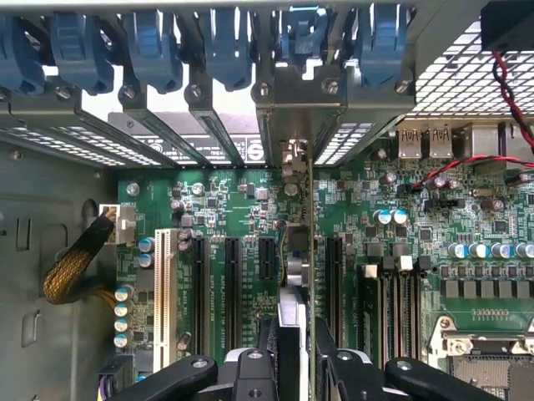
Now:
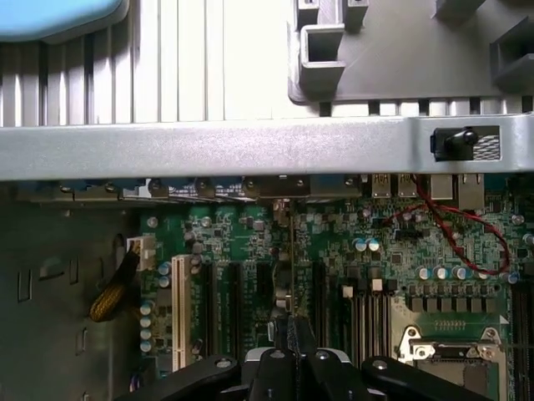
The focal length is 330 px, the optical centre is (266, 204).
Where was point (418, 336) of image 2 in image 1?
[453, 327]
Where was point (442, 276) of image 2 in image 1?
[482, 254]
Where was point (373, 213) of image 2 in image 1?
[398, 180]
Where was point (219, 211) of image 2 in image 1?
[214, 177]
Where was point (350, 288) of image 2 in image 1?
[374, 267]
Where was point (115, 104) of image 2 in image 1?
hidden
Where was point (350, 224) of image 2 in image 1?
[371, 193]
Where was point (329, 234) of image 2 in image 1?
[346, 204]
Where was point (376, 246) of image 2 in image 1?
[403, 217]
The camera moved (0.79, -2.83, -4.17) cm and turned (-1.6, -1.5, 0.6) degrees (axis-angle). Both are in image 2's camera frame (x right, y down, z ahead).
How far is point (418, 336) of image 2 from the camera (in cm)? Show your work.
Match in image 1: (453, 327)
Lens distortion: small
Without the rotation = (453, 327) rotated by (1.6, 1.5, -0.6) degrees = (464, 316)
Shift in x = 464 − 418 = 46 px
Pixels from centre = 464 − 266 = 198 px
Depth = (focal length × move right − pixels from centre × move ahead) ÷ shift = (330 × 0.79 − 198 × (-4.17)) ÷ 46 = (260.7 − (-825.66)) ÷ 46 = 1086.36 ÷ 46 = 23.6 cm
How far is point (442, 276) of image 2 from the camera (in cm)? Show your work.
Match in image 1: (482, 254)
Lens distortion: small
Without the rotation = (482, 254) rotated by (1.6, 1.5, -0.6) degrees = (494, 243)
Shift in x = 494 − 442 = 52 px
Pixels from centre = 494 − 266 = 228 px
Depth = (focal length × move right − pixels from centre × move ahead) ÷ shift = (330 × 0.79 − 228 × (-4.17)) ÷ 52 = (260.7 − (-950.76)) ÷ 52 = 1211.46 ÷ 52 = 23.3 cm
